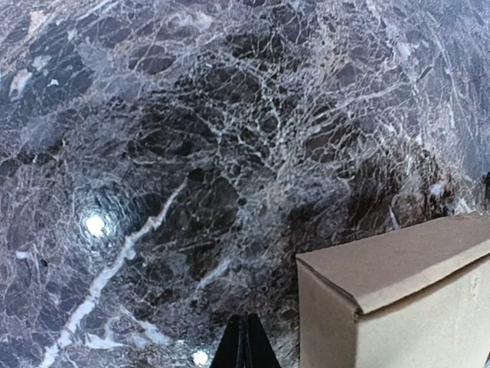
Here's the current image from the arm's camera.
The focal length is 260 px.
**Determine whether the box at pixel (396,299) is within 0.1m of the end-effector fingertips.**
Yes.

